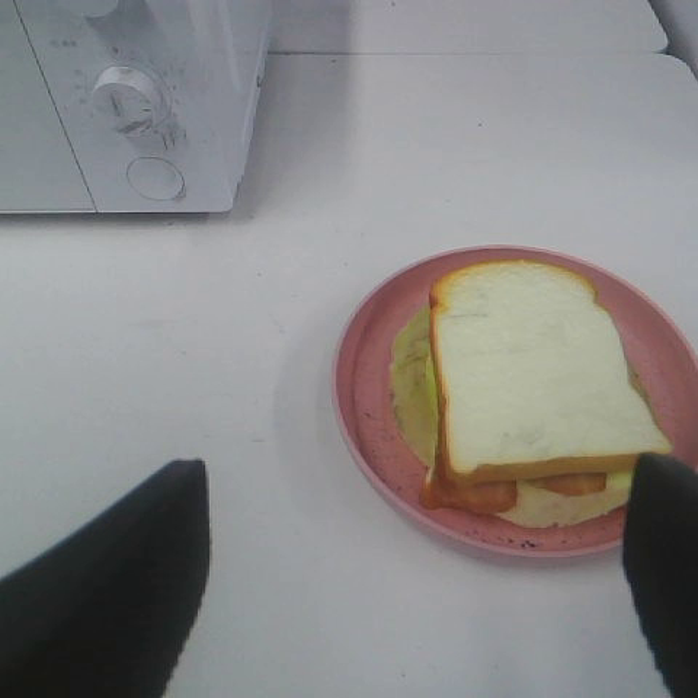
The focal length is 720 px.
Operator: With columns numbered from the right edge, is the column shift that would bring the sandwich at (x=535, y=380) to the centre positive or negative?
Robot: Positive
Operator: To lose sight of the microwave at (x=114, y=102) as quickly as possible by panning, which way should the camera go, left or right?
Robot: Right
